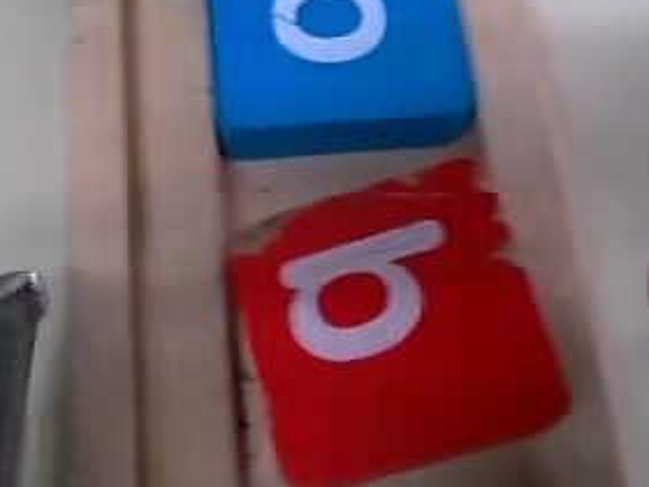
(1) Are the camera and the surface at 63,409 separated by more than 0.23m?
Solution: no
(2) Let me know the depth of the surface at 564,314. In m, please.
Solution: 0.117m
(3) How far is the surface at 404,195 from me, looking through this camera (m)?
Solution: 0.115m
